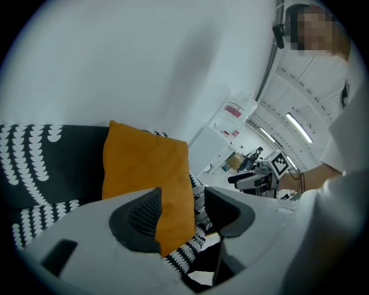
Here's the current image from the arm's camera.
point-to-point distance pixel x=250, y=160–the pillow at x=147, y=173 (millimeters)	4600
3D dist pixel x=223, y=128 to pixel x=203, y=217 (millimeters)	759
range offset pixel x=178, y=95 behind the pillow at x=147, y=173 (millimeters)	156
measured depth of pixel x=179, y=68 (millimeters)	301
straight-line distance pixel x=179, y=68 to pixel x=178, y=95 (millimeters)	136
